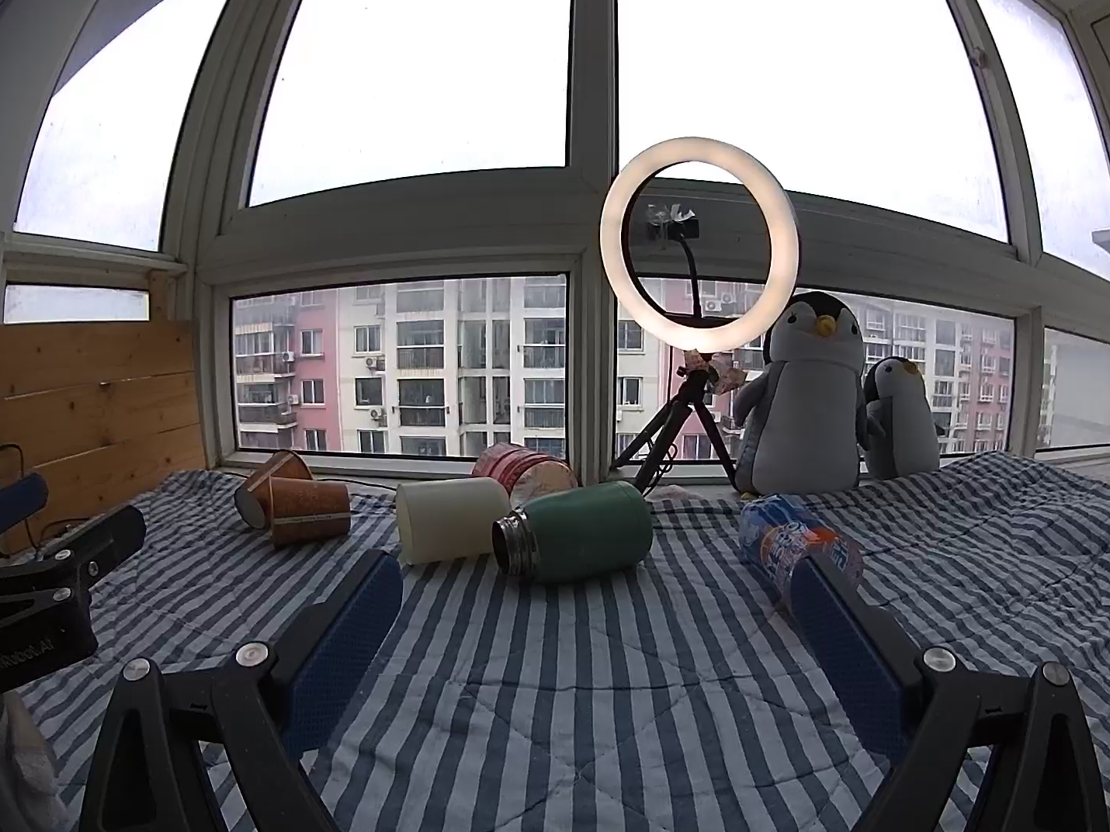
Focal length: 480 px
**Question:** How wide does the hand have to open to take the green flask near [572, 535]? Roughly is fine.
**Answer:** About 0.07 metres.

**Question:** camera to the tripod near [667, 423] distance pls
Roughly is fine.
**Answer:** About 0.59 metres.

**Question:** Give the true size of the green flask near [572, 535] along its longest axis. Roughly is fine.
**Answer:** About 0.14 metres.

